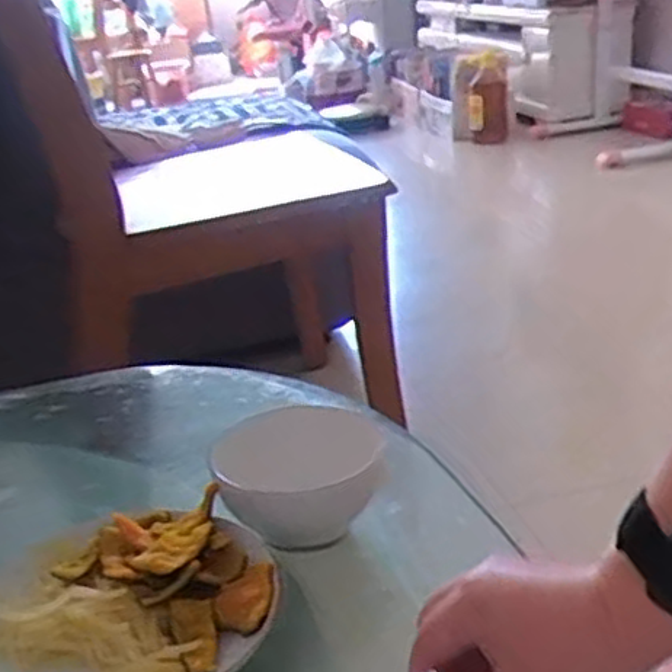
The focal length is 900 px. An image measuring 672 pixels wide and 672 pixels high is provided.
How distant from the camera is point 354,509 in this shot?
56.0cm

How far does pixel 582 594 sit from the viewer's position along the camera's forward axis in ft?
1.24

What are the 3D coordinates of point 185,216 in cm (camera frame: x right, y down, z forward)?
(-25.6, -20.4, 154.1)

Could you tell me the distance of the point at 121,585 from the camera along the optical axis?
48.9 centimetres

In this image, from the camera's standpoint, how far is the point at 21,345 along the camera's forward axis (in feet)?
4.91

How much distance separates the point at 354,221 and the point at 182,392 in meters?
0.51

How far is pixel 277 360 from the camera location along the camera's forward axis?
68.74 inches

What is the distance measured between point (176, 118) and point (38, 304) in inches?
23.81

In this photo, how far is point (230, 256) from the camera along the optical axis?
45.53 inches

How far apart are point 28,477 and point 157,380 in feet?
0.54

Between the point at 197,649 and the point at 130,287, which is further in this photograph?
the point at 130,287

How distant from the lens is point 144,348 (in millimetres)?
1605

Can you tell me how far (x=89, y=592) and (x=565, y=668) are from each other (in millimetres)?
256

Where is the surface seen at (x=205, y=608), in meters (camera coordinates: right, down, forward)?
(-0.071, 0.148, 0.483)

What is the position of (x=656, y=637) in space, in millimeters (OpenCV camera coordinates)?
(132, 124, 365)

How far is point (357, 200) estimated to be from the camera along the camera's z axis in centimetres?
120.1

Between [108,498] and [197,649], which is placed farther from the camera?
[108,498]

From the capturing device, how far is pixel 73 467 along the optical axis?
2.258 feet

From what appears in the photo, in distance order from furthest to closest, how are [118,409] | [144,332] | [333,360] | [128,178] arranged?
[333,360] → [144,332] → [128,178] → [118,409]

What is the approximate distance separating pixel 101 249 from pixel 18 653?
1.965 ft

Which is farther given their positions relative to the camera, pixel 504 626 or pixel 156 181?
pixel 156 181

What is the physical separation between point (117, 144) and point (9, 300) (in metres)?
0.29

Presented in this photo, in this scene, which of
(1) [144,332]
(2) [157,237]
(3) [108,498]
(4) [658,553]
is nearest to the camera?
(4) [658,553]
